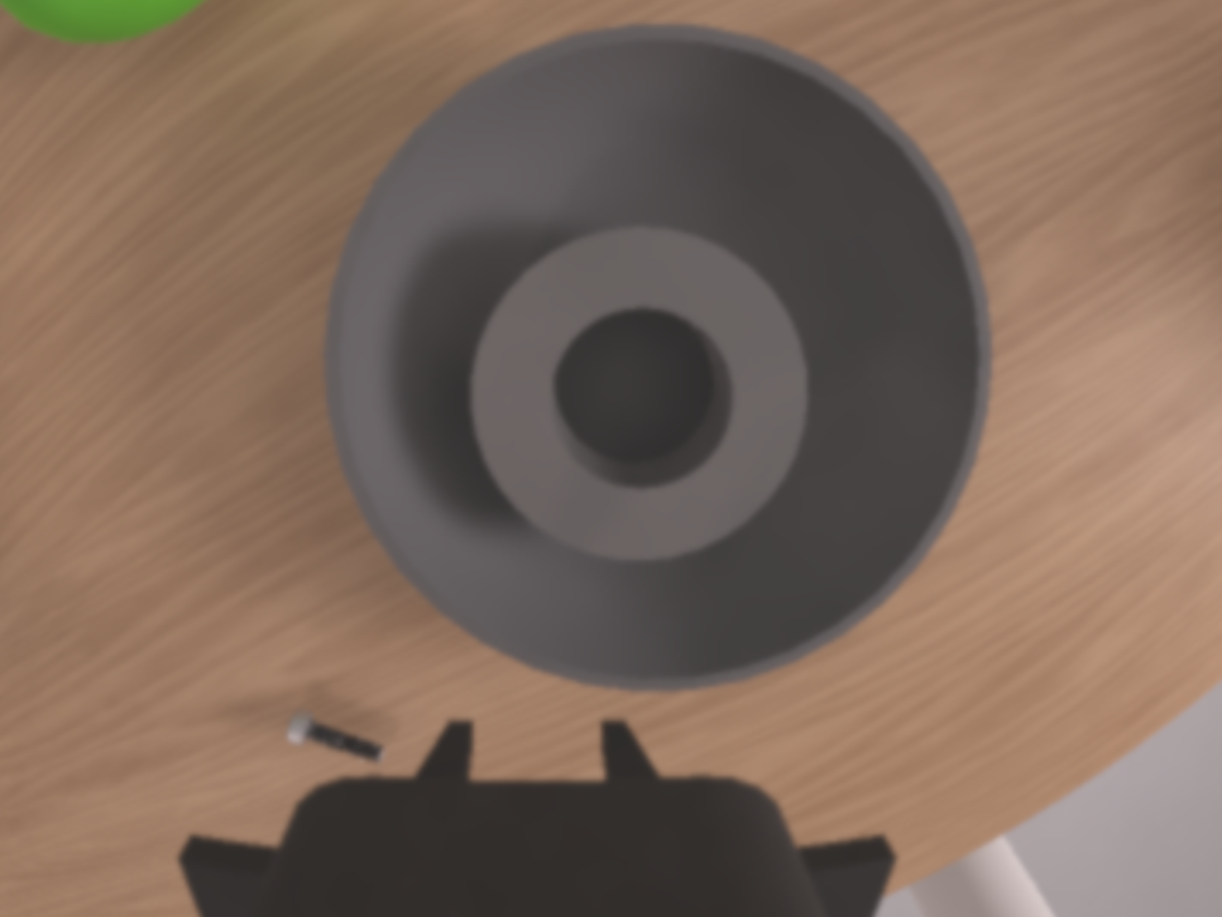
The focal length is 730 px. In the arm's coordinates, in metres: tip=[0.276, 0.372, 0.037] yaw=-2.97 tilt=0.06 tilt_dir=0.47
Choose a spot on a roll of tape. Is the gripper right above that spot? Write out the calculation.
Roll of tape: pixel (640, 489)
Spot straight below the gripper: (546, 624)
Gap right in the image ≈ 0.017 m
Gap up in the image ≈ 0.040 m
Image right, in the arm's axes = (cos(yaw), sin(yaw)) = (cos(-2.97), sin(-2.97)) = (-0.985, -0.171)
Image up, in the arm's axes = (-sin(yaw), cos(yaw)) = (0.171, -0.985)
Move = gap right · image right + gap up · image up = 0.017 · (-0.985, -0.171) + 0.040 · (0.171, -0.985) = (-0.010, -0.042) m
Target = tip + move = (0.276, 0.372) + (-0.010, -0.042) = (0.266, 0.330) m
Length of the move = √((-0.010)² + (-0.042)²) = 0.043 m
Lined up (within 0.02 m)? 0.043 ≥ 0.02, so no
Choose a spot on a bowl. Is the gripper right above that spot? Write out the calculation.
Bowl: pixel (643, 376)
Spot straight below the gripper: (546, 624)
Gap right in the image ≈ 0.019 m
Gap up in the image ≈ 0.058 m
Image right, in the arm's axes = (cos(yaw), sin(yaw)) = (cos(-2.97), sin(-2.97)) = (-0.985, -0.171)
Image up, in the arm's axes = (-sin(yaw), cos(yaw)) = (0.171, -0.985)
Move = gap right · image right + gap up · image up = 0.019 · (-0.985, -0.171) + 0.058 · (0.171, -0.985) = (-0.009, -0.060) m
Target = tip + move = (0.276, 0.372) + (-0.009, -0.060) = (0.267, 0.312) m
Length of the move = √((-0.009)² + (-0.060)²) = 0.061 m
Lined up (within 0.02 m)? 0.061 ≥ 0.02, so no
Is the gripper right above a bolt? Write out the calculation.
Bolt: pixel (334, 736)
Spot straight below the gripper: (546, 624)
Gap right in the image ≈ -0.052 m
Gap up in the image ≈ -0.032 m
Image right, in the arm's axes = (cos(yaw), sin(yaw)) = (cos(-2.97), sin(-2.97)) = (-0.985, -0.171)
Image up, in the arm's axes = (-sin(yaw), cos(yaw)) = (0.171, -0.985)
Move = gap right · image right + gap up · image up = -0.052 · (-0.985, -0.171) + (-0.032) · (0.171, -0.985) = (0.046, 0.040) m
Target = tip + move = (0.276, 0.372) + (0.046, 0.040) = (0.322, 0.412) m
Length of the move = √(0.046² + 0.040²) = 0.061 m
Lined up (within 0.02 m)? 0.061 ≥ 0.02, so no
